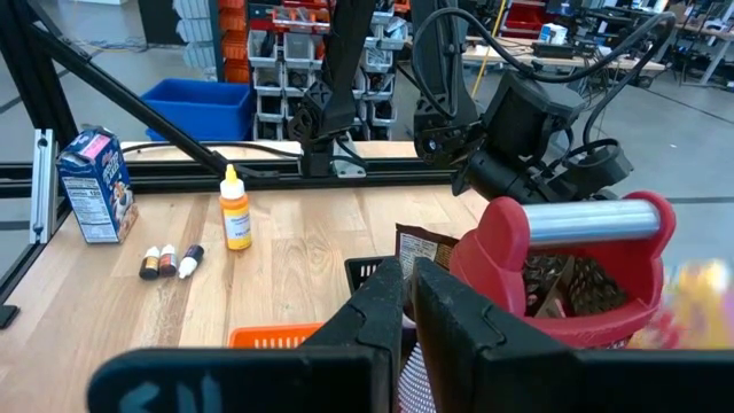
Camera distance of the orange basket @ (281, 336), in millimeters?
The camera is 348 mm from the orange basket @ (281, 336).

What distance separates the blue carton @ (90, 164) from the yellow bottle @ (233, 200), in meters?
I'd say 0.158 m.

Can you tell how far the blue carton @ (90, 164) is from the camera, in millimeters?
Approximately 411 mm.

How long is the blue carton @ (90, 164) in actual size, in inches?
I'd put the blue carton @ (90, 164) at 5.5 in.

